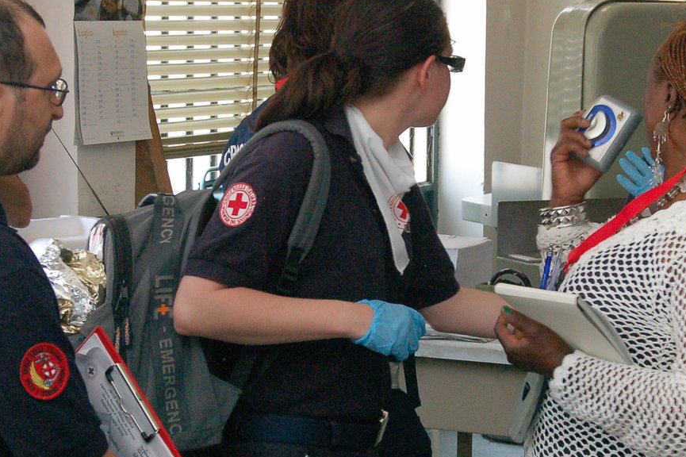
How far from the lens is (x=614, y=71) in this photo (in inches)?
130

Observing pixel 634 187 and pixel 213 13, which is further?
pixel 213 13

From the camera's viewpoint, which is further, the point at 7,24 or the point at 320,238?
the point at 320,238

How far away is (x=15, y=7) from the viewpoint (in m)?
1.49

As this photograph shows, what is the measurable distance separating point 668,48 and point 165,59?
300 centimetres

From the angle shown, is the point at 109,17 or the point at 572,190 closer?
the point at 572,190

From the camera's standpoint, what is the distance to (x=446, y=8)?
21.0ft

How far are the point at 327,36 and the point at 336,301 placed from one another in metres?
0.87

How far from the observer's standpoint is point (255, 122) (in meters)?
2.01

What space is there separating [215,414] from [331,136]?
19.1 inches

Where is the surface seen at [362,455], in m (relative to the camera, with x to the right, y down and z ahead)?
(0.03, 0.37, 1.82)

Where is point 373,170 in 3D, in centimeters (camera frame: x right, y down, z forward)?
(5, -9, 189)

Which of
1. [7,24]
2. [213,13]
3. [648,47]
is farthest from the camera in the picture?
[213,13]

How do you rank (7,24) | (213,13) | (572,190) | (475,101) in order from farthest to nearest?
(475,101) → (213,13) → (572,190) → (7,24)

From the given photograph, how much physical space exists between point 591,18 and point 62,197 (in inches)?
69.6

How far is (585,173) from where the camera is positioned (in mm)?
2204

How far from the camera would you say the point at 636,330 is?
1.69 meters

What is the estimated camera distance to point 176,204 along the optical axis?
1.92 meters

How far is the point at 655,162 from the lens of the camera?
1.93 m

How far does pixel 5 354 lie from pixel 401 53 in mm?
872

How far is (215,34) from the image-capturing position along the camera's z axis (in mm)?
4748

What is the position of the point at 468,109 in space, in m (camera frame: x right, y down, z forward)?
(0.69, -0.65, 6.27)

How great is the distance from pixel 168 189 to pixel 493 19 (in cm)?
288
